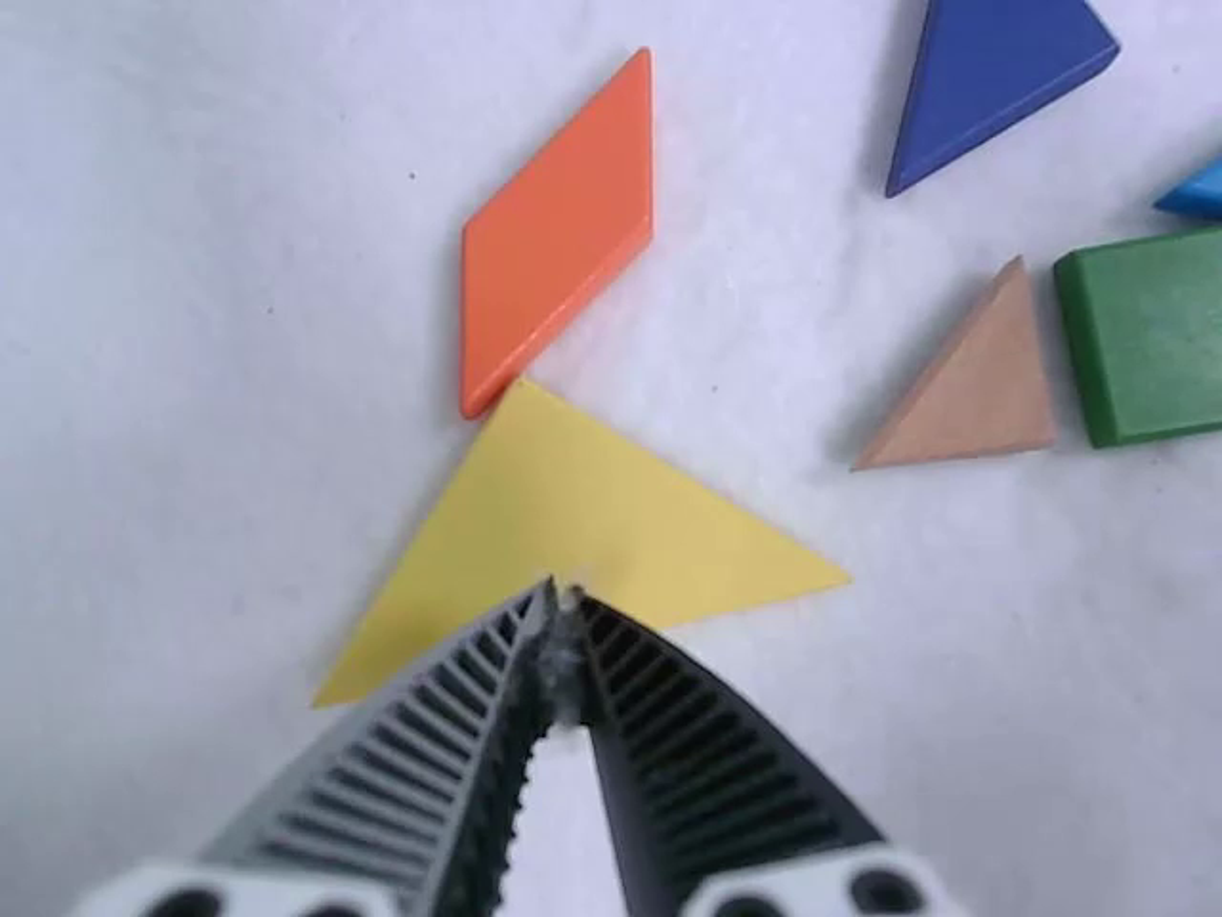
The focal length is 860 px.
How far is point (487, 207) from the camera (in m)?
0.153
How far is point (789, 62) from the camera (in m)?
0.159
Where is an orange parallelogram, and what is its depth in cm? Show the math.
Position in the image: (558, 230)
Edge pixels: (506, 183), (608, 284)
Apparent size = sqrt((608 - 506)^2 + (284 - 183)^2) = 144 px
True size ≈ 2.6 cm
Depth = focal length * true size / apparent size = 860 * 2.6 / 144 = 15.5 cm
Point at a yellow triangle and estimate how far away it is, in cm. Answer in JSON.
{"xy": [575, 535], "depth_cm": 14.5}
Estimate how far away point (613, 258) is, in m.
0.150
